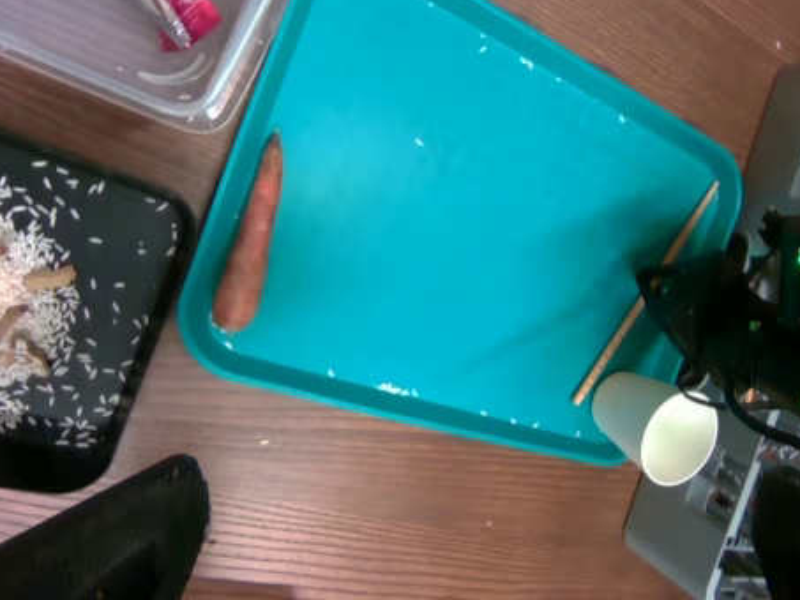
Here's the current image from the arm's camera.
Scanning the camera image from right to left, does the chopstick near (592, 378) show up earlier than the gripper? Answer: Yes
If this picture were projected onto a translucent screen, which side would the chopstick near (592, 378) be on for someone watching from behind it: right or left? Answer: Left
